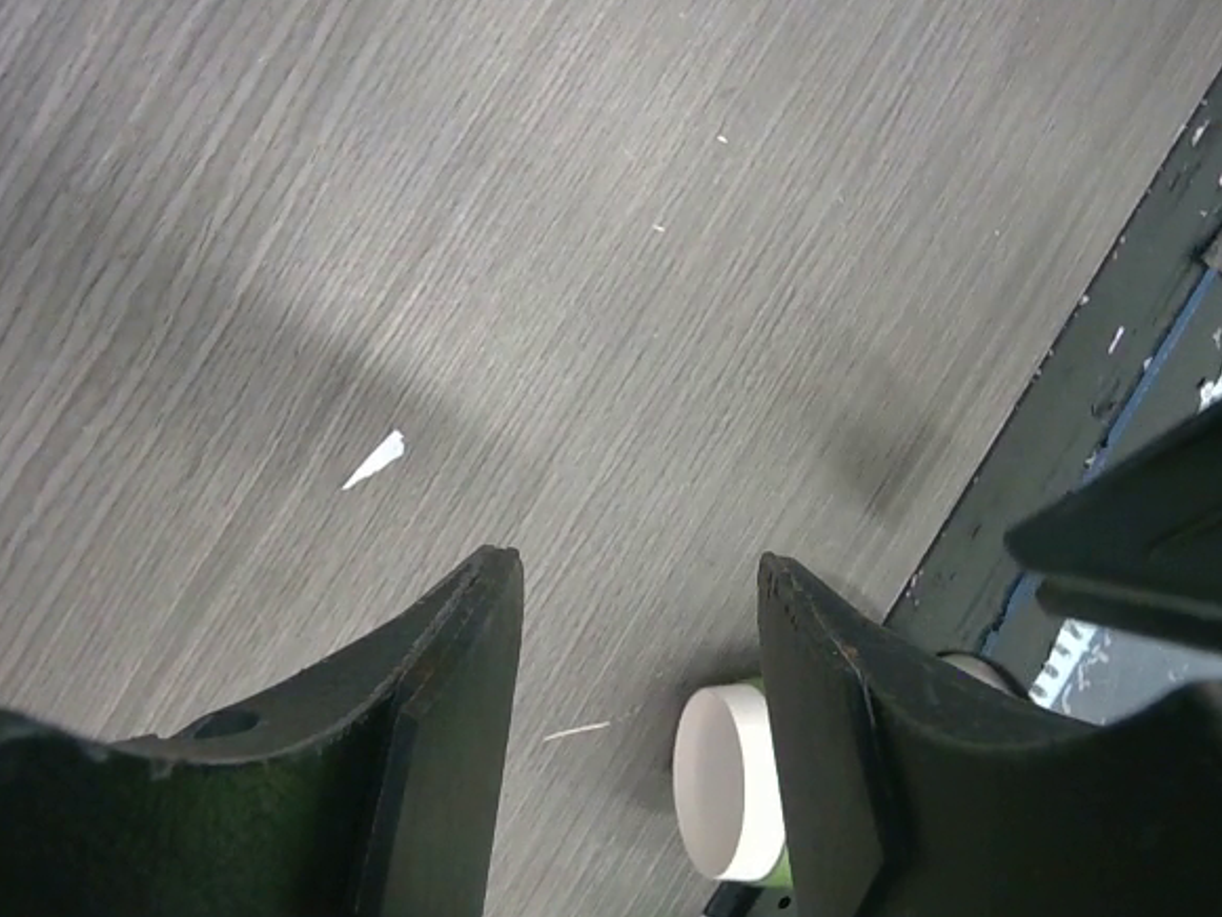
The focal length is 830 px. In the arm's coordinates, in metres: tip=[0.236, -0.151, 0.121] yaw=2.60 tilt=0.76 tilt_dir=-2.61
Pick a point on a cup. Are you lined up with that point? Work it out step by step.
Cup: pixel (726, 791)
Where the gripper would land if lowered vertically: (487, 449)
Offset right in the image ≈ 0.061 m
Offset up in the image ≈ -0.108 m
Image right, in the arm's axes = (cos(yaw), sin(yaw)) = (cos(2.60), sin(2.60)) = (-0.857, 0.516)
Image up, in the arm's axes = (-sin(yaw), cos(yaw)) = (-0.516, -0.857)
Move = offset right × image right + offset up × image up = 0.061 × (-0.857, 0.516) + (-0.108) × (-0.516, -0.857) = (0.003, 0.124) m
New position = tip + move = (0.236, -0.151) + (0.003, 0.124) = (0.239, -0.027) m
Distance to move = √(0.003² + 0.124²) = 0.124 m
Lined up (within 0.02 m)? 0.124 ≥ 0.02, so no
